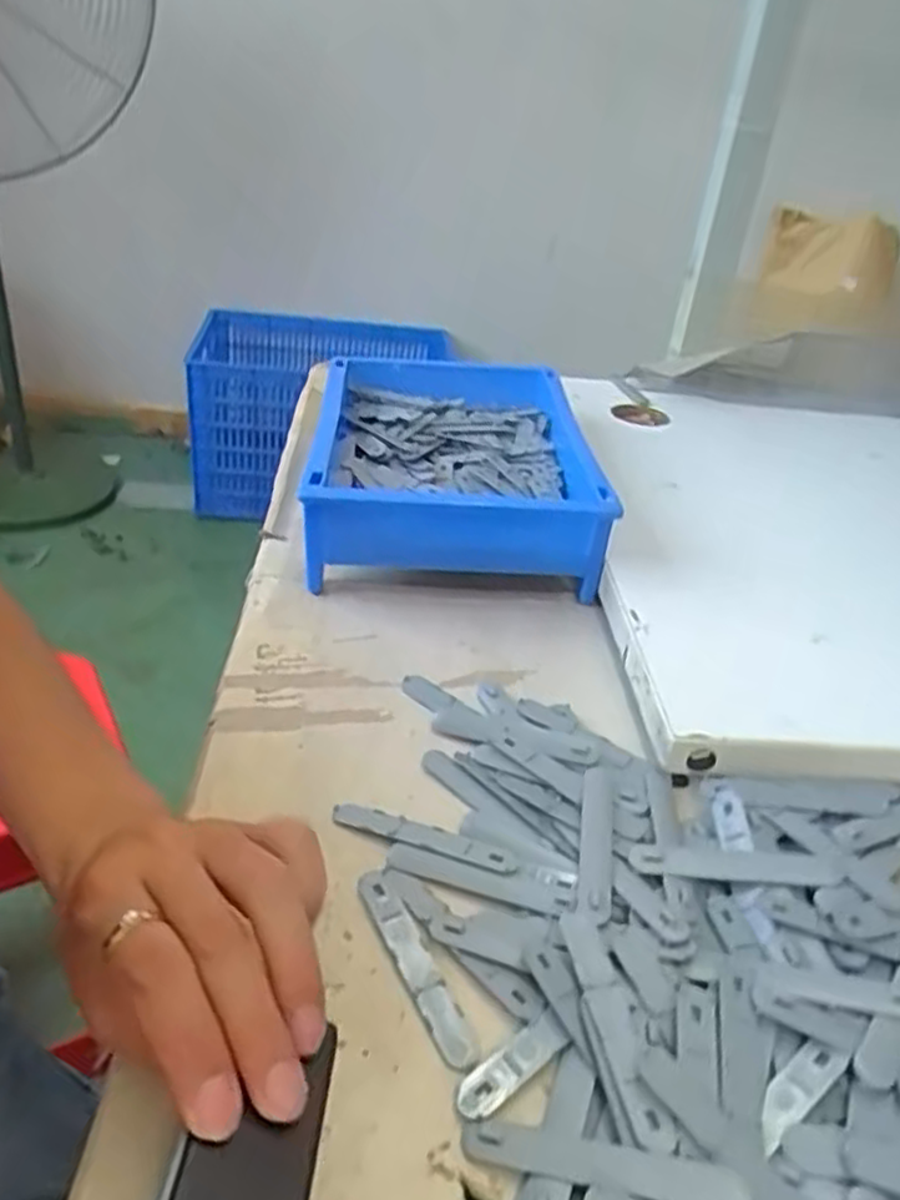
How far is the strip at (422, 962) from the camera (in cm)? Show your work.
Edges: (367, 873), (468, 1068)
True size ~ 9.3 cm
Size in the image = sqrt((468 - 367)**2 + (1068 - 873)**2) = 220 px
Focal length ~ 840 px
Distance = focal length * true size / size in the image = 840 * 9.3 / 220 = 35.5 cm
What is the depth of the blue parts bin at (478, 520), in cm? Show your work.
Edges: (297, 495), (617, 495)
True size ~ 26.8 cm
Size in the image = 617 - 297 = 320 px
Distance = focal length * true size / size in the image = 840 * 26.8 / 320 = 70.3 cm
